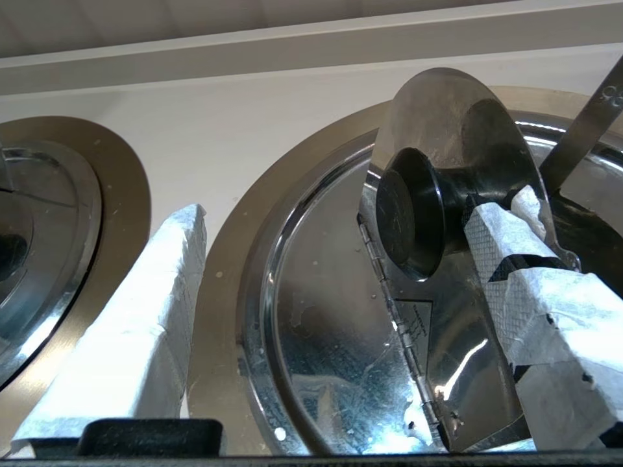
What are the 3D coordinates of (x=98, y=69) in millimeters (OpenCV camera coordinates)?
(-184, -142, 354)

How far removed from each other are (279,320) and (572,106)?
21.6cm

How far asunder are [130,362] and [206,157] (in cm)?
23.9

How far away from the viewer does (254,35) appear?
31.7 cm

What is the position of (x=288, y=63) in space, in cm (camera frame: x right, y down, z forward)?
(-1.8, -13.3, 32.5)

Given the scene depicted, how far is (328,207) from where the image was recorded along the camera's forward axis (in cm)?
24.5

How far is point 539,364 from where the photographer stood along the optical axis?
8.0cm

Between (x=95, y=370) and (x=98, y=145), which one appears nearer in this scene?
(x=95, y=370)

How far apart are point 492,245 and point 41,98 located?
0.416 m

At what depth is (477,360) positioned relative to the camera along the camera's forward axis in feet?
0.591

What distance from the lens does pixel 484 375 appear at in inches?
6.94

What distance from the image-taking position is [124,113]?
33.7 cm

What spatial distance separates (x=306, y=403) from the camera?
7.33 inches

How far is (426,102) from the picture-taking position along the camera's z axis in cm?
15.4

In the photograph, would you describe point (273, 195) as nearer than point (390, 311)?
No

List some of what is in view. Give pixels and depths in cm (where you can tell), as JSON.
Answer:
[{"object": "bronze ring", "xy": [228, 259]}, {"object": "black knob", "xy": [410, 207], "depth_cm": 13.6}]

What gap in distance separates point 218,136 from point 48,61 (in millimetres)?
192

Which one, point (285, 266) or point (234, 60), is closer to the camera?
point (285, 266)
